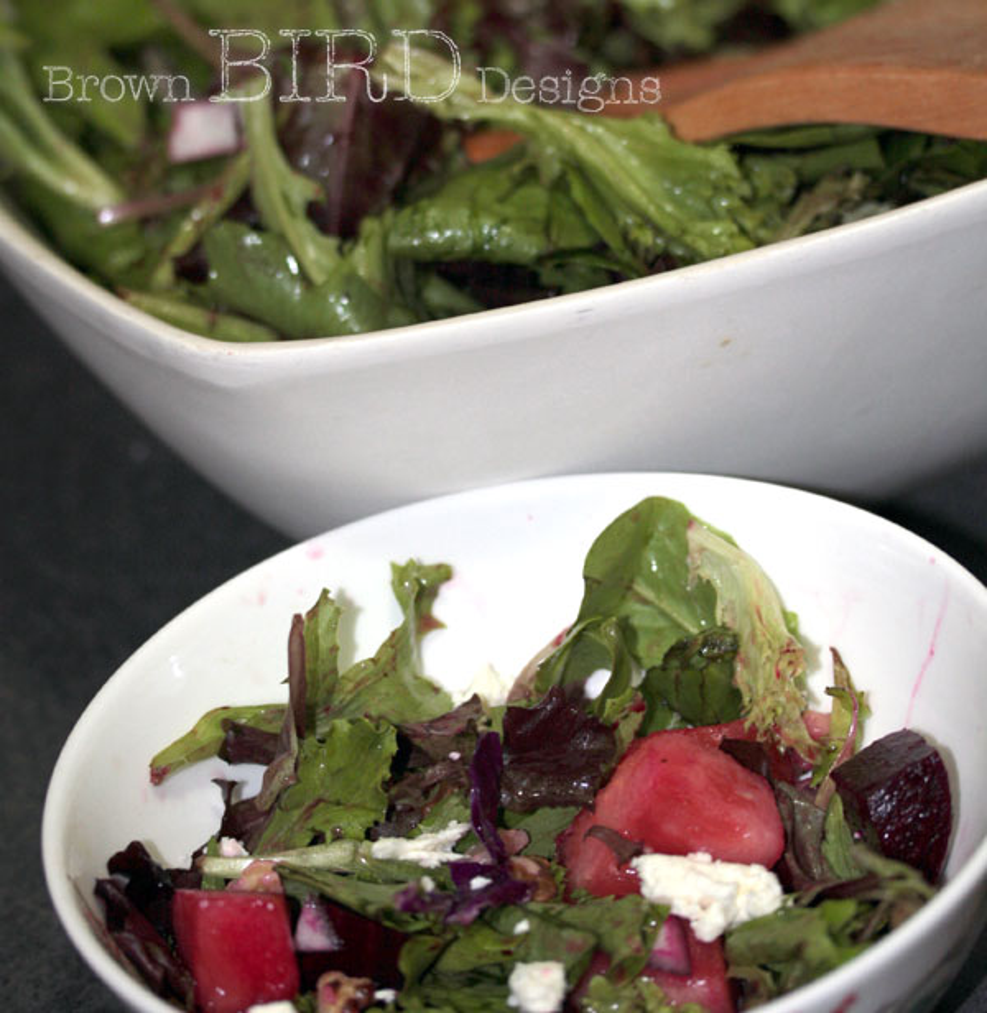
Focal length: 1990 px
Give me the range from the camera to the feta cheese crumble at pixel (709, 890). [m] Looks like 0.29m.
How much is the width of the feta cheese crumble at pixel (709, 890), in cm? I'd estimate 1cm.
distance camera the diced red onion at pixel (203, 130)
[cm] It's about 45cm away.
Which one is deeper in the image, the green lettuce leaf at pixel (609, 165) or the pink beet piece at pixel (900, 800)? The green lettuce leaf is further away.
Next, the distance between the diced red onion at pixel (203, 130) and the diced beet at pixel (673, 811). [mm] 222mm or so.
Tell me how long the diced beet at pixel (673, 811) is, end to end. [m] It measures roughly 0.03m.
